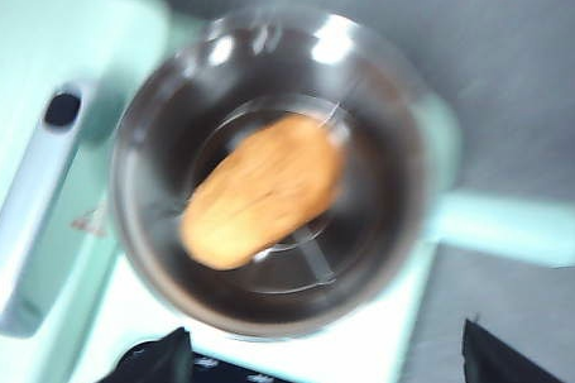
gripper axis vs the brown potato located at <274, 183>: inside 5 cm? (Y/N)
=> Y
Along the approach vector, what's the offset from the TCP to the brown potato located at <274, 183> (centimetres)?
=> 14.7 cm
